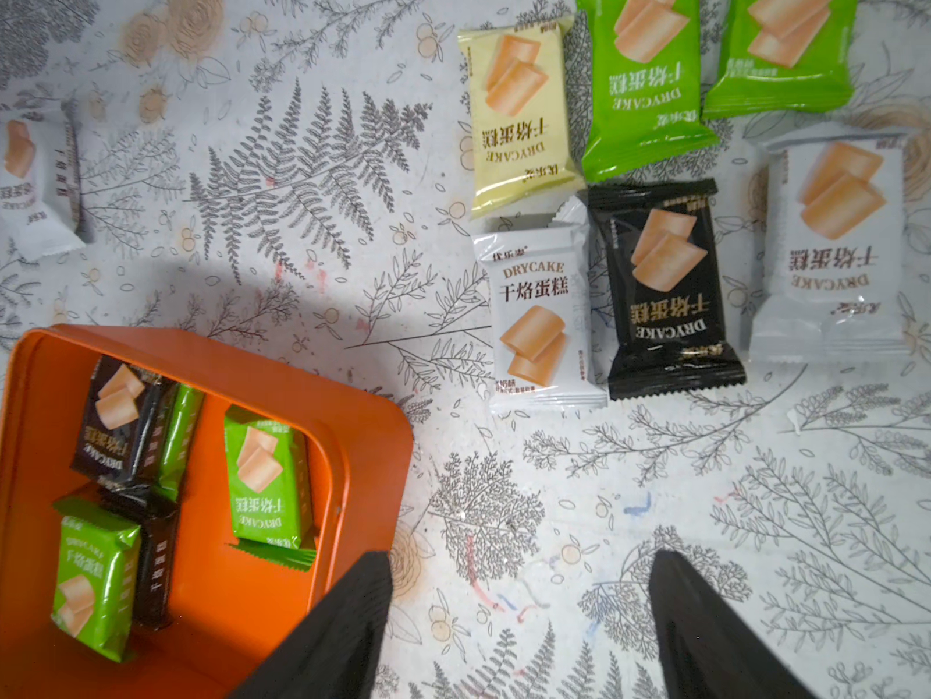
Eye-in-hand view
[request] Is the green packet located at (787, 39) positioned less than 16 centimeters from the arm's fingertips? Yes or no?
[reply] No
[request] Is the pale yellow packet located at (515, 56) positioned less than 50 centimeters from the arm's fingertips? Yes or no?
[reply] Yes
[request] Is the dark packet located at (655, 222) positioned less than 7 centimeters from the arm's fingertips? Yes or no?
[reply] No
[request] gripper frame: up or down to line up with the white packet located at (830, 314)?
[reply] Up
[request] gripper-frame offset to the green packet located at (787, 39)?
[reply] Right: 10.3 centimeters, up: 12.1 centimeters, forward: 12.6 centimeters
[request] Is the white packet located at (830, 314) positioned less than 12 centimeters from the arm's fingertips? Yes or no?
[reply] No
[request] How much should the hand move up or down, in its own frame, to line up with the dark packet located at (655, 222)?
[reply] Up: 5.9 centimeters
